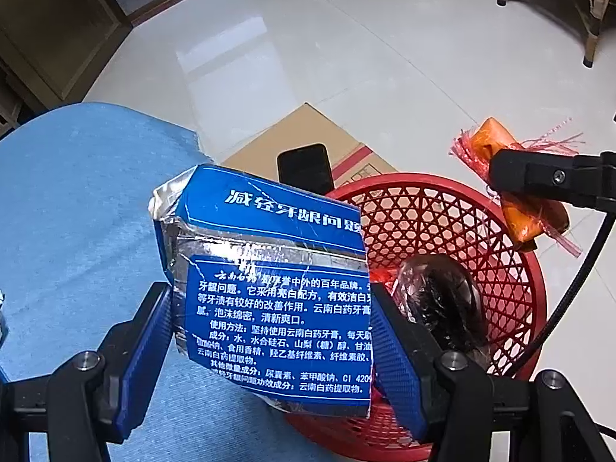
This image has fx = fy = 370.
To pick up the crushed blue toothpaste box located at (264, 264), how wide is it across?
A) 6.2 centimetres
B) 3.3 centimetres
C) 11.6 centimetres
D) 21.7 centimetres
A
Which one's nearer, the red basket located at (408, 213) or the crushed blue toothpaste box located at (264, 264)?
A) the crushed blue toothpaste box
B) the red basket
A
